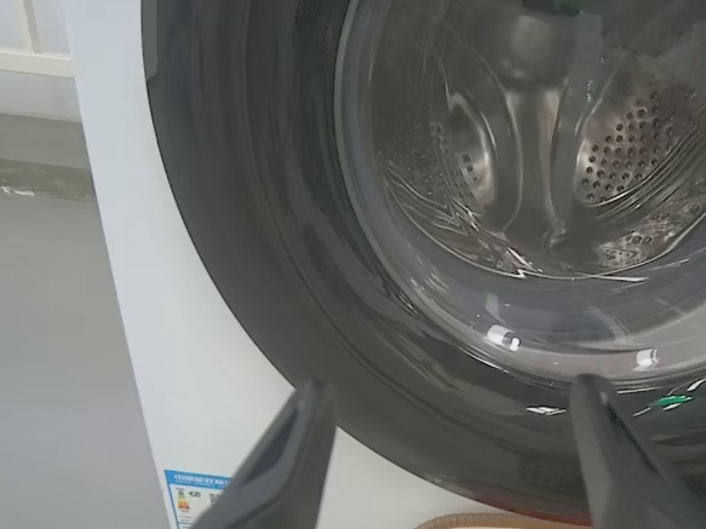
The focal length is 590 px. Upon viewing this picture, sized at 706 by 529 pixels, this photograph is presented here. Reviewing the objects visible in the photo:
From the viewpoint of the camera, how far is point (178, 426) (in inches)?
20.26

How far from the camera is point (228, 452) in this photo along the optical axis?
0.521 m

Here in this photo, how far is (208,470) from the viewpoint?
534mm

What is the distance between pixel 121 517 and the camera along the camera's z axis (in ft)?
2.125

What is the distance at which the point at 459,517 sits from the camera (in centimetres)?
50.2

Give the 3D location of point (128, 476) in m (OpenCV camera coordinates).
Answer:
(-0.248, 0.238, 0.697)

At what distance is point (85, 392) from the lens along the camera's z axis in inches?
31.76

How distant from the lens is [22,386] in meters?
0.808

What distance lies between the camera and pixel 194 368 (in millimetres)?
486

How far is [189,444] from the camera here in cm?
52.3
